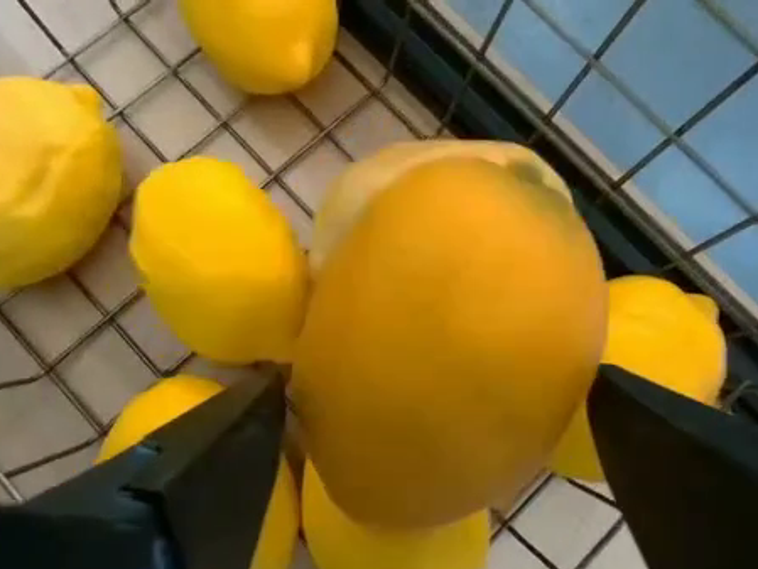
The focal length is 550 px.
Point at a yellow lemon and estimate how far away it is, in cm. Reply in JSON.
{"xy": [10, 171], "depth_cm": 15.4}
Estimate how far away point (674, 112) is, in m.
0.214
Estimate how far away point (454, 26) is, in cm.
19.9
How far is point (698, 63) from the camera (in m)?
0.219
